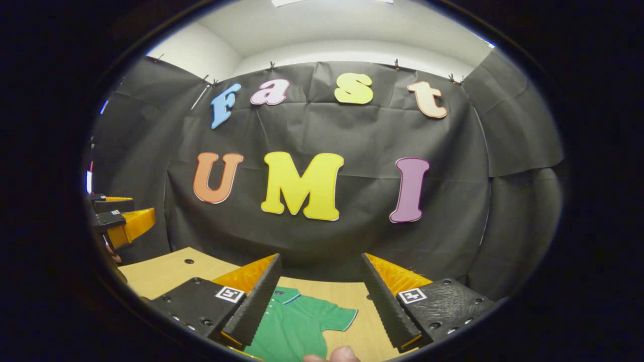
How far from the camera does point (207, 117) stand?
77.3 centimetres

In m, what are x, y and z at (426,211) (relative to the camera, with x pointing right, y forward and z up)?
(0.452, 0.589, -0.129)

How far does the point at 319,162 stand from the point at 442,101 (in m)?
0.859

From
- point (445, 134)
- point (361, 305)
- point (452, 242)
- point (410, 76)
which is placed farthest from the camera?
point (410, 76)

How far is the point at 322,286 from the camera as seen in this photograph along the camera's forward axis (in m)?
0.589

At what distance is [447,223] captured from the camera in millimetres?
564

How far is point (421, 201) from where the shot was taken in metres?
0.593

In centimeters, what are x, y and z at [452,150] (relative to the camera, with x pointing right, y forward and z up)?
(63.6, 58.8, 19.7)

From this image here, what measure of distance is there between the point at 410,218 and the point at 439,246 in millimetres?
246

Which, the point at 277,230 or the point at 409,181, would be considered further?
the point at 277,230

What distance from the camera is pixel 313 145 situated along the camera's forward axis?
2.257ft

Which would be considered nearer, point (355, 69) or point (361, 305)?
point (361, 305)

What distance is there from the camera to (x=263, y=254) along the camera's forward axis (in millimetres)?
667

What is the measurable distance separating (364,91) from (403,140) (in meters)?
0.379

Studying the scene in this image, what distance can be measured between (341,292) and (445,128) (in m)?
1.017

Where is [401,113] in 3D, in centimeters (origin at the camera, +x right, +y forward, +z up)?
(40.0, 67.2, 41.7)

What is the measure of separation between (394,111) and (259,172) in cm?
74.6

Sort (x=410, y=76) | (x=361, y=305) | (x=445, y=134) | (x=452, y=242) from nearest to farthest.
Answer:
1. (x=361, y=305)
2. (x=452, y=242)
3. (x=445, y=134)
4. (x=410, y=76)

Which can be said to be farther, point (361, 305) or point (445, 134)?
point (445, 134)

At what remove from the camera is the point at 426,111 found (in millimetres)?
645

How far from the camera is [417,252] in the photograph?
0.588m

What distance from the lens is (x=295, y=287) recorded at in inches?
22.13

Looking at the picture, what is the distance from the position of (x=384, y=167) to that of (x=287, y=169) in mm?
411
